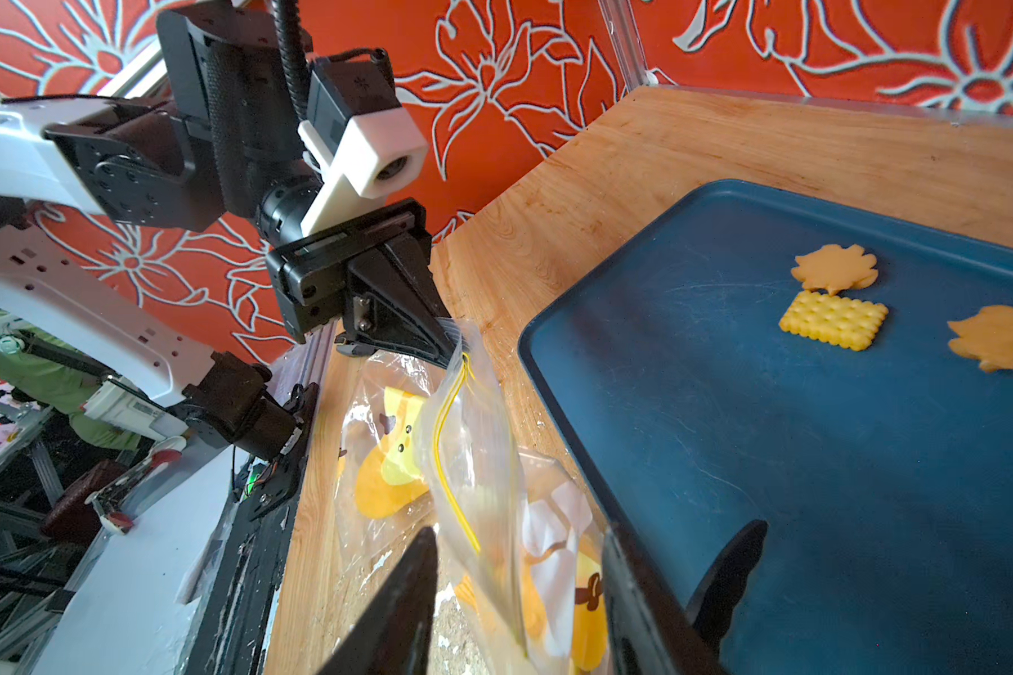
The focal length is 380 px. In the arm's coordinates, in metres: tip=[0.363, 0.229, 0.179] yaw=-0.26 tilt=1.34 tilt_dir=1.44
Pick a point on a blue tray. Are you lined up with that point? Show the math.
Blue tray: at (890, 455)
Where the gripper would land if it went straight down: (674, 667)
Gap right in the picture ≈ 0.131 m
Gap up in the picture ≈ 0.070 m
Picture right, in the arm's axes = (cos(yaw), sin(yaw)) = (cos(-0.26), sin(-0.26)) = (0.966, -0.257)
Picture up, in the arm's axes = (-sin(yaw), cos(yaw)) = (0.257, 0.966)
Move = gap right × picture right + gap up × picture up = 0.131 × (0.966, -0.257) + 0.070 × (0.257, 0.966) = (0.145, 0.034) m
Target = tip + move = (0.363, 0.229) + (0.145, 0.034) = (0.508, 0.263) m
Length of the move = √(0.145² + 0.034²) = 0.149 m
Lined up (within 0.02 m)? 0.149 ≥ 0.02, so no
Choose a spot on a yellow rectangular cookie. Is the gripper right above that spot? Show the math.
Yellow rectangular cookie: at (834, 319)
Where the gripper would land if it went straight down: (674, 667)
Gap right in the picture ≈ 0.148 m
Gap up in the picture ≈ 0.149 m
Picture right, in the arm's axes = (cos(yaw), sin(yaw)) = (cos(-0.26), sin(-0.26)) = (0.966, -0.257)
Picture up, in the arm's axes = (-sin(yaw), cos(yaw)) = (0.257, 0.966)
Move = gap right × picture right + gap up × picture up = 0.148 × (0.966, -0.257) + 0.149 × (0.257, 0.966) = (0.181, 0.106) m
Target = tip + move = (0.363, 0.229) + (0.181, 0.106) = (0.544, 0.335) m
Length of the move = √(0.181² + 0.106²) = 0.210 m
Lined up (within 0.02 m)? 0.210 ≥ 0.02, so no
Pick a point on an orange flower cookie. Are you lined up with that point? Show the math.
Orange flower cookie: at (834, 268)
Where the gripper would land if it went straight down: (674, 667)
Gap right in the picture ≈ 0.166 m
Gap up in the picture ≈ 0.184 m
Picture right, in the arm's axes = (cos(yaw), sin(yaw)) = (cos(-0.26), sin(-0.26)) = (0.966, -0.257)
Picture up, in the arm's axes = (-sin(yaw), cos(yaw)) = (0.257, 0.966)
Move = gap right × picture right + gap up × picture up = 0.166 × (0.966, -0.257) + 0.184 × (0.257, 0.966) = (0.208, 0.135) m
Target = tip + move = (0.363, 0.229) + (0.208, 0.135) = (0.571, 0.364) m
Length of the move = √(0.208² + 0.135²) = 0.248 m
Lined up (within 0.02 m)? 0.248 ≥ 0.02, so no
